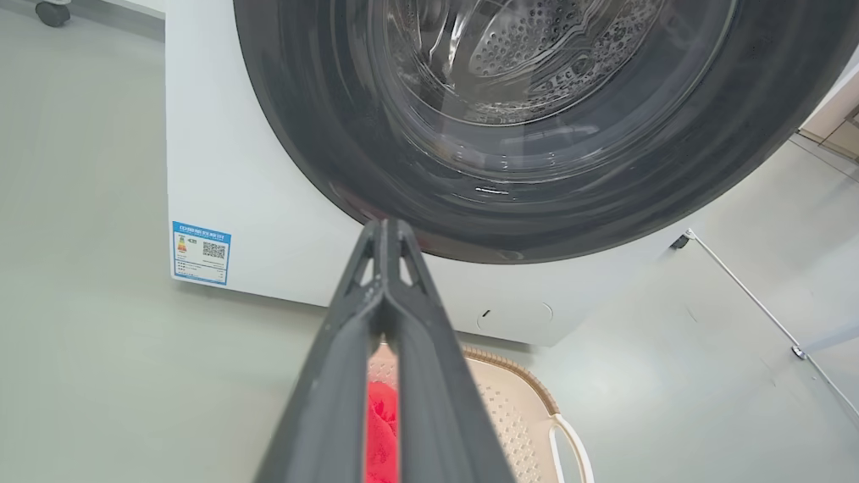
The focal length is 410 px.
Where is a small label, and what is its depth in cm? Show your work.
Position in the image: (200, 244)
Edges: (174, 249), (228, 257)
Size in the image = √((228 - 174)² + (257 - 249)²) = 55 px
Actual size ≈ 6.8 cm
Depth = focal length × actual size / size in the image = 410 × 6.8 / 55 = 50.7 cm
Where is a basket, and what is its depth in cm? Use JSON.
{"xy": [528, 422], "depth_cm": 48.4}
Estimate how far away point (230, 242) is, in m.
0.495
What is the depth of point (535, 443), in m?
0.471
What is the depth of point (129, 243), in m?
0.586
